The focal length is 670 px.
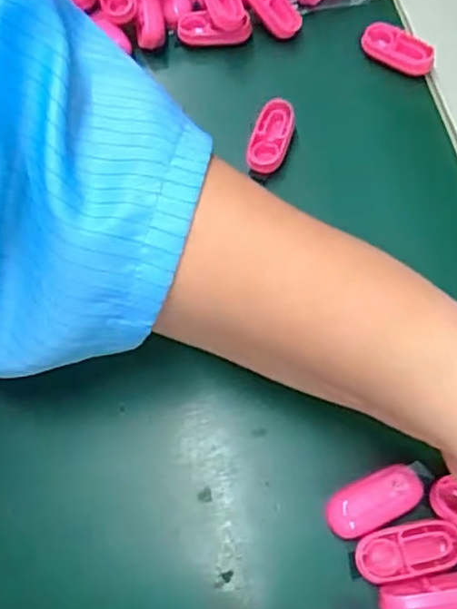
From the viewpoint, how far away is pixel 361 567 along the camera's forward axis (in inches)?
8.67

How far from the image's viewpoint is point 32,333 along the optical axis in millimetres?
215

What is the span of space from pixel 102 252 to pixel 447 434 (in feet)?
0.351

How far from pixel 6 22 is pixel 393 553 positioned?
0.656 ft

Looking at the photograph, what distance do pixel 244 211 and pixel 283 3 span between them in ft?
0.513

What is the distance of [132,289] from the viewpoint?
0.202 meters

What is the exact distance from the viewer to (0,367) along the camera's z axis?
0.737 feet

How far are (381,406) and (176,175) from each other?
0.298 feet

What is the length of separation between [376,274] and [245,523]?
102mm

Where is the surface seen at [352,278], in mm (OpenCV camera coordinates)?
(34, -8, 185)

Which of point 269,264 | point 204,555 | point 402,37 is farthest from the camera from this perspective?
point 402,37

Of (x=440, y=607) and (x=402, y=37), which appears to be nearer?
(x=440, y=607)

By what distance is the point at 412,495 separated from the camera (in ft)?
0.732

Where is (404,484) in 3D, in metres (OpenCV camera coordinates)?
(0.058, 0.059, 0.223)

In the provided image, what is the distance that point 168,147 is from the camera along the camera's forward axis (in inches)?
8.24

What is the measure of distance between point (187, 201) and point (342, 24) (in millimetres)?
164

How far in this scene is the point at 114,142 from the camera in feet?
0.688

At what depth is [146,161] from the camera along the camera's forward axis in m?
0.205

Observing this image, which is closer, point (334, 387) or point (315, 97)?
point (334, 387)

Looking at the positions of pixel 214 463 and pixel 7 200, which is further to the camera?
pixel 214 463

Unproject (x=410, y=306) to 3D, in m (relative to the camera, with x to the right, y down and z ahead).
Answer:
(0.049, 0.000, 0.179)

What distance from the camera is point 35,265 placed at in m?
0.208

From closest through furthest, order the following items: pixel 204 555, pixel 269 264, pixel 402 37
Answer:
pixel 269 264 → pixel 204 555 → pixel 402 37
